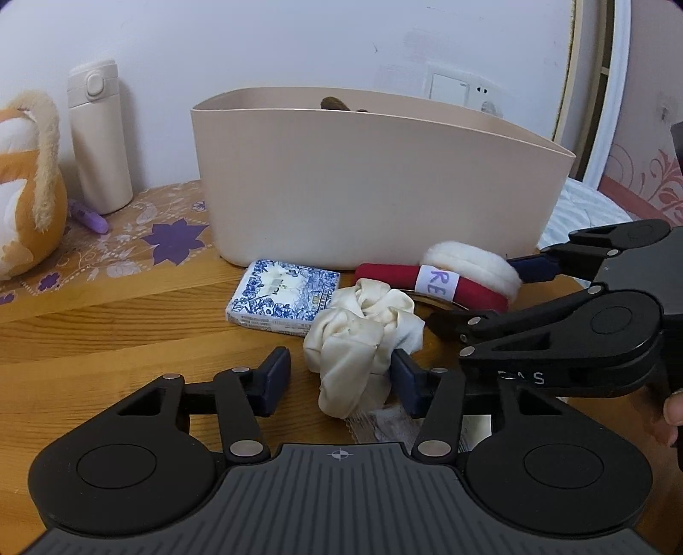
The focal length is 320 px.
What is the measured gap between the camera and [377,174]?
0.175 meters

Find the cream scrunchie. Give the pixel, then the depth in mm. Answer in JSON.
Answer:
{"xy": [363, 337], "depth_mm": 128}

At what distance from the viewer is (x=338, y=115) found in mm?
149

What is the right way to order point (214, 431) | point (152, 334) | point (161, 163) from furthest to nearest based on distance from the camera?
point (161, 163), point (152, 334), point (214, 431)

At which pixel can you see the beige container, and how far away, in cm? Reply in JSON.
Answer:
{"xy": [376, 192], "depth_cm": 18.3}

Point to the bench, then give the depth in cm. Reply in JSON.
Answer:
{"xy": [107, 342], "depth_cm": 16.2}

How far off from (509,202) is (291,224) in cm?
15.0

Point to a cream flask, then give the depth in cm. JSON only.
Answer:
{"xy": [100, 137], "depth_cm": 23.9}

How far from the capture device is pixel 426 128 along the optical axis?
155 mm

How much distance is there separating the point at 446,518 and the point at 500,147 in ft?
0.627

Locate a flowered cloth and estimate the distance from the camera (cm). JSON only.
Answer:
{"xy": [128, 239], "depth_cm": 25.4}

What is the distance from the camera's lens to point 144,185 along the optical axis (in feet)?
1.156

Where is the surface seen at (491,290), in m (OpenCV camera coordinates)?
(0.088, 0.006, 0.171)

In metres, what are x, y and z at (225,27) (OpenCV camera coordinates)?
(-0.135, -0.300, 0.269)

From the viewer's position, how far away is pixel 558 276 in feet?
0.861

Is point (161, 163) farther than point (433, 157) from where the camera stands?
Yes

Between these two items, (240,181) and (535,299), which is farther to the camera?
(535,299)

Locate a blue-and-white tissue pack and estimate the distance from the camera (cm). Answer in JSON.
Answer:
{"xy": [284, 299], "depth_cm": 18.5}

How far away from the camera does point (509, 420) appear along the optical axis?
0.213 ft

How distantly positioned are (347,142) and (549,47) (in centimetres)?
62.8

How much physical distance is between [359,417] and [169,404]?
90 millimetres

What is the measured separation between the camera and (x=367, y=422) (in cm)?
13.8

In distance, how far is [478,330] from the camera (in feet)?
0.453
